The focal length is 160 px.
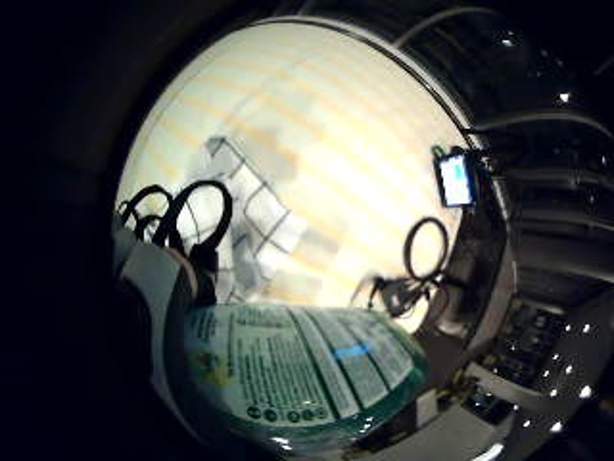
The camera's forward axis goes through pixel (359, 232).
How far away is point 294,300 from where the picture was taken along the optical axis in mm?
220

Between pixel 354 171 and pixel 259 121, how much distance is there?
173 mm

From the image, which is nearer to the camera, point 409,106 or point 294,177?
point 294,177

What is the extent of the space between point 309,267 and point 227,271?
0.13 m

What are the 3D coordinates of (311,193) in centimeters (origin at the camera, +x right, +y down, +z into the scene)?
(-6.9, -5.7, 21.7)

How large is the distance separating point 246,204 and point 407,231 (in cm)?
28.1

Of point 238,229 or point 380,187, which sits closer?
point 238,229

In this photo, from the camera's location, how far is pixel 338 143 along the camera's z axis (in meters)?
0.23

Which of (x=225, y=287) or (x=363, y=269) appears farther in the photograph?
(x=363, y=269)

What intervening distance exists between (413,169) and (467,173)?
0.12 metres

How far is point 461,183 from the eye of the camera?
11.15 inches

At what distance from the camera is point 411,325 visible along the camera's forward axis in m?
0.36

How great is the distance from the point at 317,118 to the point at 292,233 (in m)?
0.19

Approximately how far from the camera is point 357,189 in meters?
0.25

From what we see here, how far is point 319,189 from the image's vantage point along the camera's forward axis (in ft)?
0.72

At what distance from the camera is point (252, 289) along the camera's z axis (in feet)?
0.62

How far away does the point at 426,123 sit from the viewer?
306 millimetres

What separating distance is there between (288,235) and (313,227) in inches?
1.51

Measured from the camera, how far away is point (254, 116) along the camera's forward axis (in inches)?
6.20

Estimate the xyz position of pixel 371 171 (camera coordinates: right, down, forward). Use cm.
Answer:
(1.9, -10.3, 25.5)

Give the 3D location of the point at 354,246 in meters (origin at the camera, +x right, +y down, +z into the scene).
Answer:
(-0.010, 0.023, 0.256)
